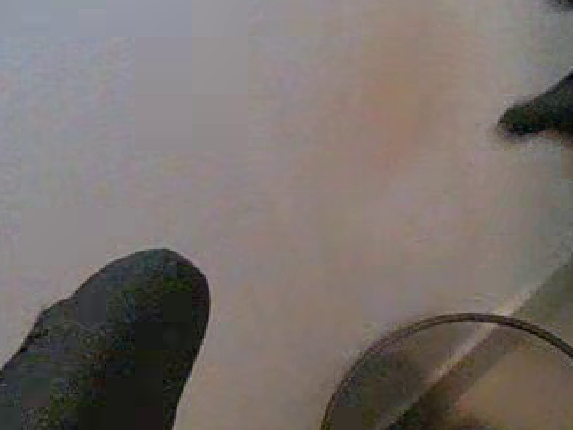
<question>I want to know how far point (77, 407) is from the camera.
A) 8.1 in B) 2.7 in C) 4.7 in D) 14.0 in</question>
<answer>B) 2.7 in</answer>
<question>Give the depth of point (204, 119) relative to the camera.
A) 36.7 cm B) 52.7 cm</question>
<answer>A) 36.7 cm</answer>
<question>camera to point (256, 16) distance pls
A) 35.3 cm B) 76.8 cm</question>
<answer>A) 35.3 cm</answer>
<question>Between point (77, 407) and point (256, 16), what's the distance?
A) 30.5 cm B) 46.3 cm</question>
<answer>A) 30.5 cm</answer>
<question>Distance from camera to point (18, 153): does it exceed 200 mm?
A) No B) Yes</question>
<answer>B) Yes</answer>
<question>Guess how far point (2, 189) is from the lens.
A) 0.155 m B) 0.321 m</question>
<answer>B) 0.321 m</answer>
